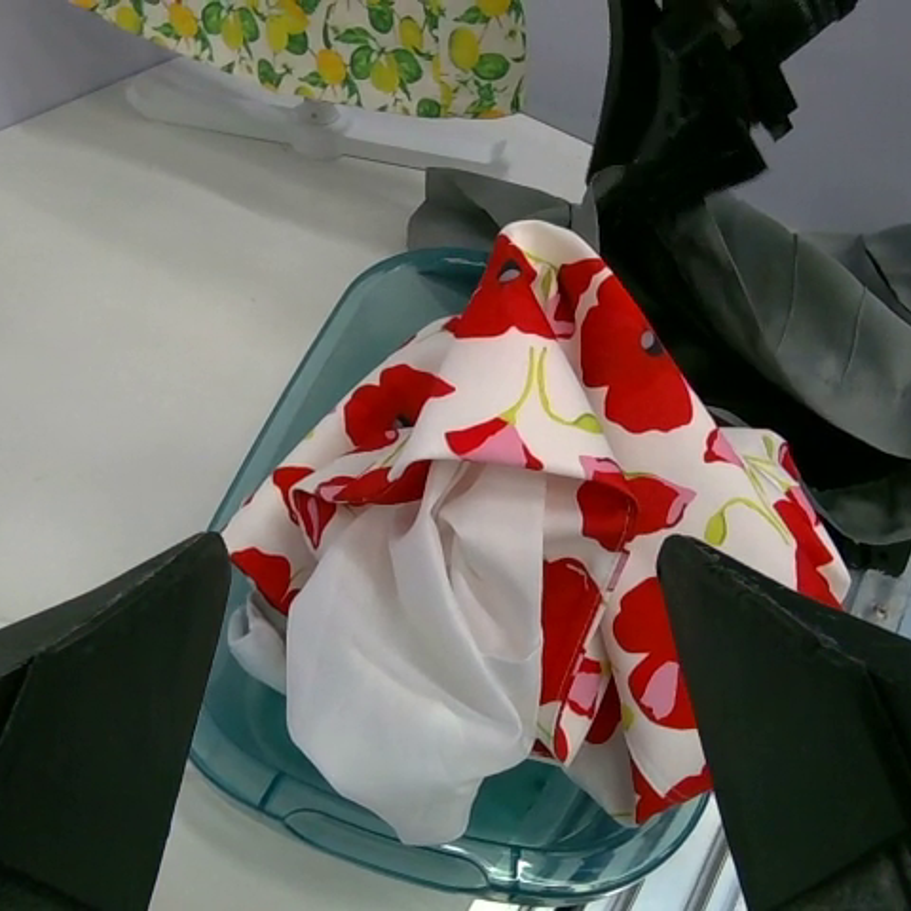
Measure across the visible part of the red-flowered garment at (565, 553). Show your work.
Actual span ≈ 18.9 cm
Edges: (338, 791), (705, 409)
Span in the image = sqrt((705 - 338)^2 + (791 - 409)^2) = 530 px
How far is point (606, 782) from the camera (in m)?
0.296
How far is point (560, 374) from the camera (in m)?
0.247
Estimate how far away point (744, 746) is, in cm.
10.9
